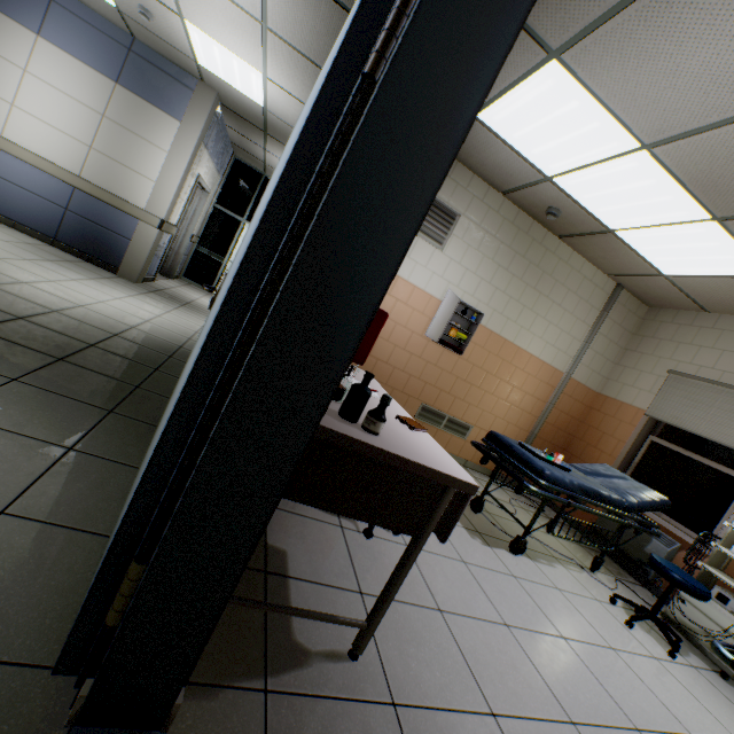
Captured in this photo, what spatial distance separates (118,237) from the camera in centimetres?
588

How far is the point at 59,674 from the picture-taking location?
97 centimetres

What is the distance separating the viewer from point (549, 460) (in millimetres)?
3318

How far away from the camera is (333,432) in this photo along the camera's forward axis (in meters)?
1.15

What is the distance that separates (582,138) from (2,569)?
4188 millimetres

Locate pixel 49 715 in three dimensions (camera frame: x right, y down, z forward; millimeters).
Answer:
(-774, 850, 896)

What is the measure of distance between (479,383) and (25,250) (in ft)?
20.3

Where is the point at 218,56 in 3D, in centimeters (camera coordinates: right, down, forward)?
(-187, -391, 463)

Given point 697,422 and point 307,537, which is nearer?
point 307,537

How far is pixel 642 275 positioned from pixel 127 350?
5850 mm

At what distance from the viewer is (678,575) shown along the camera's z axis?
2.85m

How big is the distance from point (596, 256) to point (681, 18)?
3.17m

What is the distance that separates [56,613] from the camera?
1104 mm

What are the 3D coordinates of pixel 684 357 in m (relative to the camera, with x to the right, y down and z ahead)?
(4.09, -0.13, 4.74)

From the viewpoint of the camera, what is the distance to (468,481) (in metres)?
1.34

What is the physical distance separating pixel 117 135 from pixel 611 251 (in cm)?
714

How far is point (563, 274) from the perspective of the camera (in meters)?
4.93

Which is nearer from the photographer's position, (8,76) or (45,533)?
(45,533)

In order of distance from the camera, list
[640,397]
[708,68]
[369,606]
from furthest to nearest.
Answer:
1. [640,397]
2. [708,68]
3. [369,606]

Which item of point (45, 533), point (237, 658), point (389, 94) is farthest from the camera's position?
point (45, 533)

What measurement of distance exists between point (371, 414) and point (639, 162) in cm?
321

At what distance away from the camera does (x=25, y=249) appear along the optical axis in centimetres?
476
